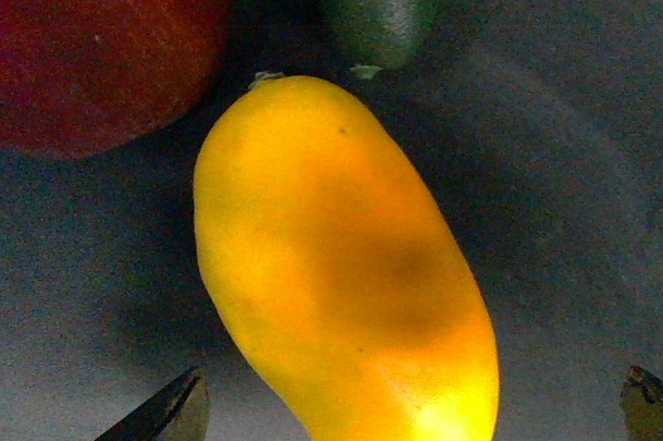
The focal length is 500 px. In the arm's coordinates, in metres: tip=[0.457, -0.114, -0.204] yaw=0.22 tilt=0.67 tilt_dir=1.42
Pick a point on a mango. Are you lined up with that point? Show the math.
Mango: pixel (344, 291)
Spot straight below the gripper: (397, 377)
Error right in the picture ≈ -0.011 m
Error up in the picture ≈ 0.018 m
Picture right, in the arm's axes = (cos(yaw), sin(yaw)) = (cos(0.22), sin(0.22)) = (0.976, 0.218)
Picture up, in the arm's axes = (-sin(yaw), cos(yaw)) = (-0.218, 0.976)
Move = error right * picture right + error up * picture up = -0.011 * (0.976, 0.218) + 0.018 * (-0.218, 0.976) = (-0.015, 0.015) m
Target = tip + move = (0.457, -0.114) + (-0.015, 0.015) = (0.442, -0.099) m
Length of the move = sqrt((-0.015)^2 + 0.015^2) = 0.021 m
Lined up (within 0.02 m)? 0.021 >= 0.02, so no
